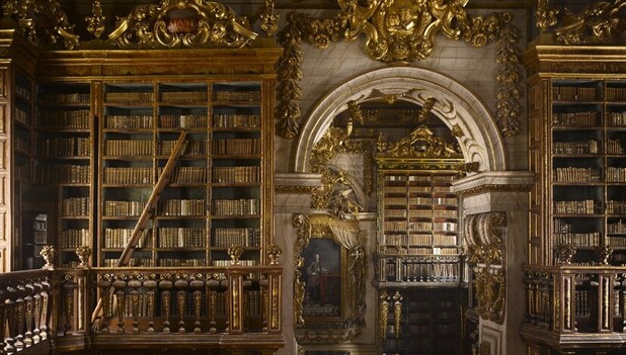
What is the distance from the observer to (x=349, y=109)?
1028 cm

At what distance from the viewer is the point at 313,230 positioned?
14.4 m

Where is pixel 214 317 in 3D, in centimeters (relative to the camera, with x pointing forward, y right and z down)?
(869, -98, 139)

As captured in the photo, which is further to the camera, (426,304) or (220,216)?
(426,304)

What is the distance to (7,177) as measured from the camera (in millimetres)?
8109

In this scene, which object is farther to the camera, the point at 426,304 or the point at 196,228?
the point at 426,304

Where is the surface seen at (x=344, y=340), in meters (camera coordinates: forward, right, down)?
(14.18, 0.52, 2.65)

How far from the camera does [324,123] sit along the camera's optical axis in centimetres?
984

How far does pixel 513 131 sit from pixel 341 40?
7.08 feet

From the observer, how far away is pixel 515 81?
31.8ft

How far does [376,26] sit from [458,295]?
6107 millimetres

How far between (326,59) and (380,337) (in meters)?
5.97

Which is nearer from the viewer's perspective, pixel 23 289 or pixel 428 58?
pixel 23 289

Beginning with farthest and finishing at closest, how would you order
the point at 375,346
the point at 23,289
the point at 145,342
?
the point at 375,346 → the point at 145,342 → the point at 23,289

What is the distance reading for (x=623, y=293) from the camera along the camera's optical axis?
29.7ft

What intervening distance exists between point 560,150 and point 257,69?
3.39 m

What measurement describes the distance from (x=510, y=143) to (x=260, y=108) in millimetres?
2829

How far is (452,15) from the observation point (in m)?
9.59

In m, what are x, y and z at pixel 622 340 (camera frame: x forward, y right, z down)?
(8.84, 3.14, 1.65)

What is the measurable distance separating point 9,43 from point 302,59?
3.13 metres

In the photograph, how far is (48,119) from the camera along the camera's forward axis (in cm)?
913

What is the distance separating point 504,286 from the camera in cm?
965

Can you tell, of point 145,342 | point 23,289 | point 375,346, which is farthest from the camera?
point 375,346
